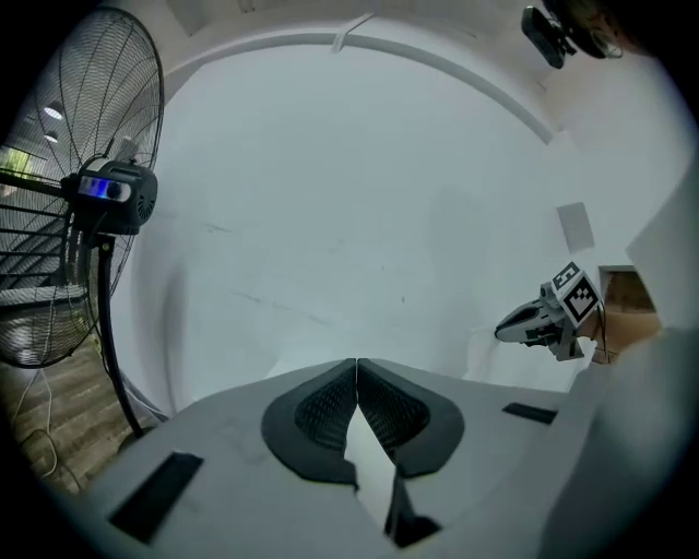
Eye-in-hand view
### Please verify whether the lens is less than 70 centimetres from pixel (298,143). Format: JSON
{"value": true}

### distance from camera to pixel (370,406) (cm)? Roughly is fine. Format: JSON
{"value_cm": 9}

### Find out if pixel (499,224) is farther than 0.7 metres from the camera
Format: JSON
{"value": false}

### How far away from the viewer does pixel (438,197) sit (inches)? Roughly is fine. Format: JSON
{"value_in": 16}

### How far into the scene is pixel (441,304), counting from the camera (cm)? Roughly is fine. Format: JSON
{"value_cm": 41}

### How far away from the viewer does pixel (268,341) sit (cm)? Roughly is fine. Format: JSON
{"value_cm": 39}

